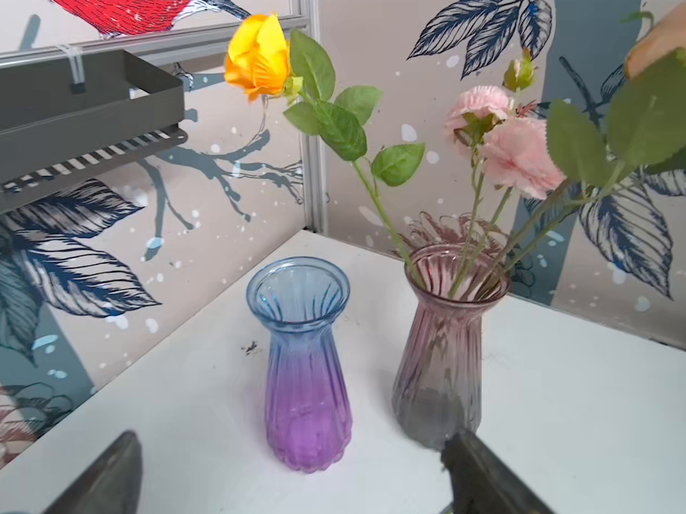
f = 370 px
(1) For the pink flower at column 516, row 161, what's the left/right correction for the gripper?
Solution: I'd say 19.7 centimeters right.
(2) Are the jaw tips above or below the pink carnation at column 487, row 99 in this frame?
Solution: The jaw tips appear below the pink carnation at column 487, row 99 in the frame.
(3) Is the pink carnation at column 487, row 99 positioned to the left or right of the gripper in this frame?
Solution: Right.
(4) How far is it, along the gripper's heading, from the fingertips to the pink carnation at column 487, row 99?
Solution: Around 34.0 centimeters forward.
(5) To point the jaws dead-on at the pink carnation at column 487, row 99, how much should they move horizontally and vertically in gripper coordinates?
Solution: The gripper should go 20.8 centimeters right and 3.2 centimeters up.
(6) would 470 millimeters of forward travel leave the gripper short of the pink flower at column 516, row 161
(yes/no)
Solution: no
